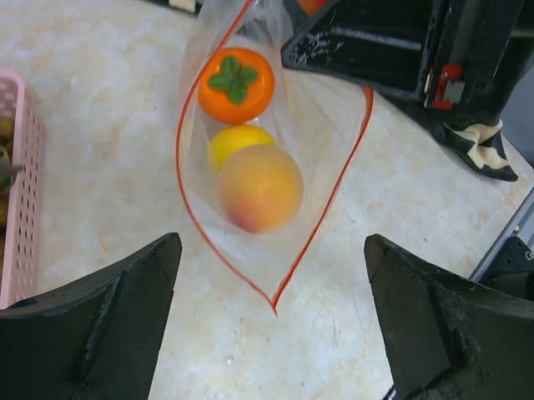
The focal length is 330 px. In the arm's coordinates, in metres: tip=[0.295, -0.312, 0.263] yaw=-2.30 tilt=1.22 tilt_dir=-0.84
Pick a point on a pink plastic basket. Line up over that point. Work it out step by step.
Pink plastic basket: at (21, 254)
Going straight down, the gripper lands at: (219, 284)
Offset right in the image ≈ -0.180 m
Offset up in the image ≈ 0.017 m
Image right, in the arm's axes = (cos(yaw), sin(yaw)) = (cos(-2.30), sin(-2.30)) = (-0.666, -0.746)
Image up, in the arm's axes = (-sin(yaw), cos(yaw)) = (0.746, -0.666)
Move = offset right × image right + offset up × image up = -0.180 × (-0.666, -0.746) + 0.017 × (0.746, -0.666) = (0.133, 0.123) m
Goal = tip + move = (0.295, -0.312) + (0.133, 0.123) = (0.428, -0.189) m
Length of the move = √(0.133² + 0.123²) = 0.181 m
Lined up already (within 0.02 m)? 0.181 ≥ 0.02, so no
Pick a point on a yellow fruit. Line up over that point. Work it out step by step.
Yellow fruit: at (260, 179)
Going straight down, the gripper lands at: (219, 284)
Offset right in the image ≈ 0.018 m
Offset up in the image ≈ 0.075 m
Image right, in the arm's axes = (cos(yaw), sin(yaw)) = (cos(-2.30), sin(-2.30)) = (-0.666, -0.746)
Image up, in the arm's axes = (-sin(yaw), cos(yaw)) = (0.746, -0.666)
Move = offset right × image right + offset up × image up = 0.018 × (-0.666, -0.746) + 0.075 × (0.746, -0.666) = (0.044, -0.063) m
Goal = tip + move = (0.295, -0.312) + (0.044, -0.063) = (0.339, -0.375) m
Length of the move = √(0.044² + (-0.063)²) = 0.077 m
Lined up already (within 0.02 m)? 0.077 ≥ 0.02, so no
